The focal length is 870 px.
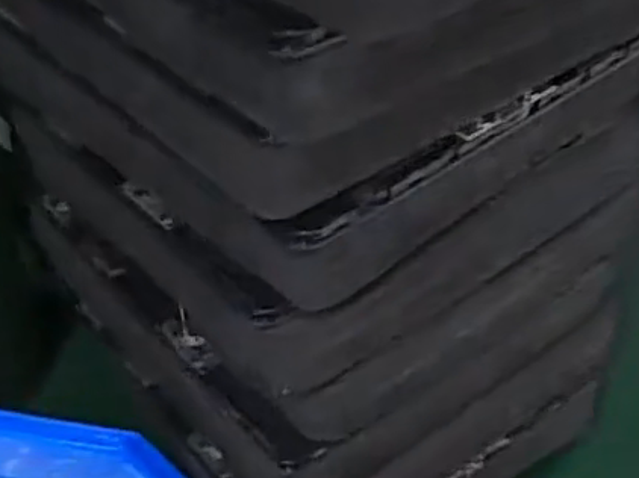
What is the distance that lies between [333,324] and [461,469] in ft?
0.371

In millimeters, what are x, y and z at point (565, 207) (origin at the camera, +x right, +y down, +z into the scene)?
(79, -10, 298)

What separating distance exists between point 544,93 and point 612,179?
66 millimetres

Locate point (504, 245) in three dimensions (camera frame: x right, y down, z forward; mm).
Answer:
(57, 3, 282)

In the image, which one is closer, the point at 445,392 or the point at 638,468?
the point at 445,392

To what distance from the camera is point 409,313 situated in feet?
0.853

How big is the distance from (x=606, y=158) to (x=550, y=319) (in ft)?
0.198

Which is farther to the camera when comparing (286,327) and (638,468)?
(638,468)

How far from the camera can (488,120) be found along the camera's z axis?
9.77 inches

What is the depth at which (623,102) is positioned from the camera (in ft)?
0.980

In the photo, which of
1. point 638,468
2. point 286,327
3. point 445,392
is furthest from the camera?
point 638,468

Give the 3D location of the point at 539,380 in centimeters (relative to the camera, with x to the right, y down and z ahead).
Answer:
(8.1, 5.3, 33.6)

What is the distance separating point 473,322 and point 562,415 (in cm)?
9.2

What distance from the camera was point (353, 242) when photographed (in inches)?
8.72

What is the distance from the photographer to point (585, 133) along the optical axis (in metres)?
0.289

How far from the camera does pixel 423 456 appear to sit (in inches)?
11.80

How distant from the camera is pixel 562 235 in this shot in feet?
0.999

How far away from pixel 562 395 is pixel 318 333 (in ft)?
0.493

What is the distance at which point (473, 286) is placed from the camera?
0.916ft

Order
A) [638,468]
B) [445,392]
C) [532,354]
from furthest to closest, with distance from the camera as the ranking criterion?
[638,468]
[532,354]
[445,392]

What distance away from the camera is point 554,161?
0.935 feet

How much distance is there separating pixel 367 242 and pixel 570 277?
11.9cm
